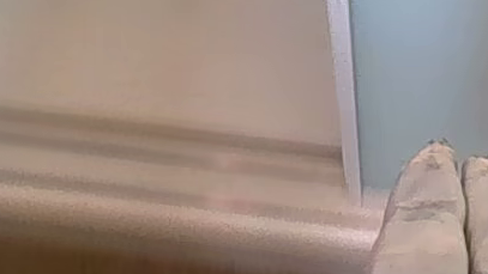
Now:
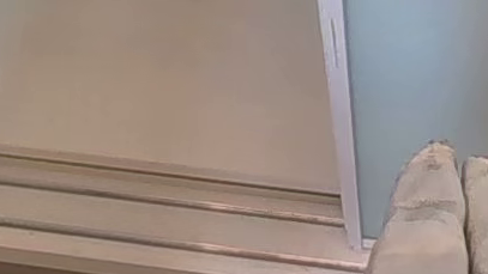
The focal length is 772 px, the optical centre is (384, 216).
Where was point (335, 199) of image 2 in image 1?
[336, 152]
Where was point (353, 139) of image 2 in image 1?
[354, 81]
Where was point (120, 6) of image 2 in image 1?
out of view
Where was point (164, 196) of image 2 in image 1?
[171, 152]
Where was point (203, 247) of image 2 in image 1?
[208, 200]
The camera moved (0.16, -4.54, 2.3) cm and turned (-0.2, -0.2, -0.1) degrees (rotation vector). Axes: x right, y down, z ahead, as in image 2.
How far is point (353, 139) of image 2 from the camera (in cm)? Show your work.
In image 1: (354, 81)
Lens distortion: small
With the camera's turn undone = (354, 81) rotated by (0.2, 0.2, 0.1) degrees = (357, 78)
Shift in y = 78 − 139 = -61 px
Pixels from centre = 78 − 216 = -138 px
Depth = (focal length × move down − pixels from centre × move ahead) ÷ shift = (772 × (-4.54) − (-138) × 2.3) ÷ (-61) = (-3504.88 − (-317.4)) ÷ (-61) = -3187.48 ÷ (-61) = 52.3 cm
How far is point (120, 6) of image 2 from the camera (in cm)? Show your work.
In image 1: out of view, so can't triangulate
Depth by eye ≈ 79.7 cm
